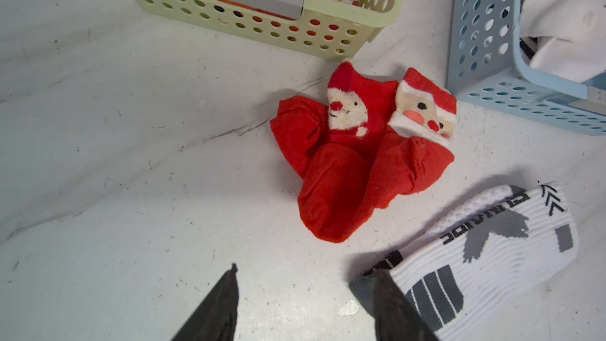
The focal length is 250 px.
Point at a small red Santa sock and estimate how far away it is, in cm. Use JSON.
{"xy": [413, 158], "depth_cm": 18.4}
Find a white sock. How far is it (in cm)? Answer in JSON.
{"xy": [489, 260], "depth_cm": 22.6}
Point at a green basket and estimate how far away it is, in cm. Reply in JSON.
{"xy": [332, 29], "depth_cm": 19.1}
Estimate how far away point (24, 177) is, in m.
0.19
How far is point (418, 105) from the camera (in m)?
0.23
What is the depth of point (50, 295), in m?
0.18
